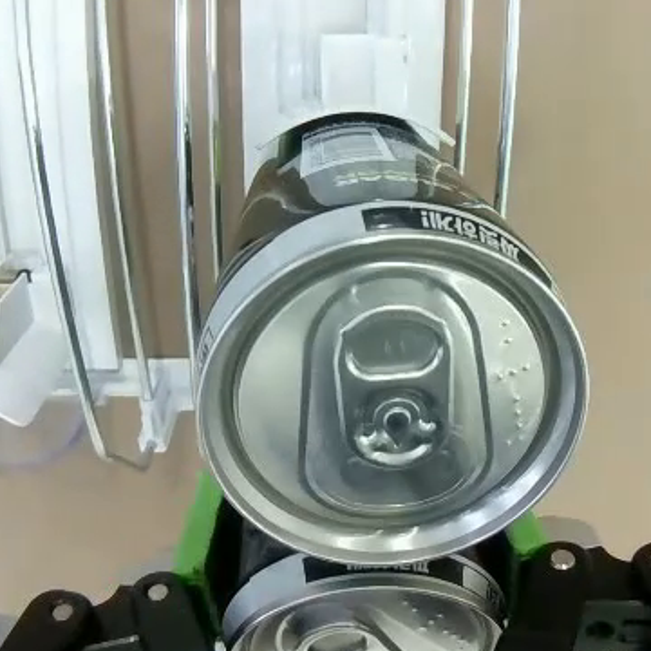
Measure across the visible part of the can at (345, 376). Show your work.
Real size ~ 5.4 cm
Edges: (225, 488), (507, 228)
Size in the image = sqrt((507 - 225)**2 + (488 - 228)**2) = 384 px
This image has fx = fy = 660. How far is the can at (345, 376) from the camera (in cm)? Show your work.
Depth = focal length * real size / size in the image = 660 * 5.4 / 384 = 9.3 cm
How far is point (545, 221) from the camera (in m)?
0.23
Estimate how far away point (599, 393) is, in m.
0.26
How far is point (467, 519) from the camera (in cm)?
9.3
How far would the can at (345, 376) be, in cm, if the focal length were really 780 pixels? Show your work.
Depth = focal length * real size / size in the image = 780 * 5.4 / 384 = 11.0 cm
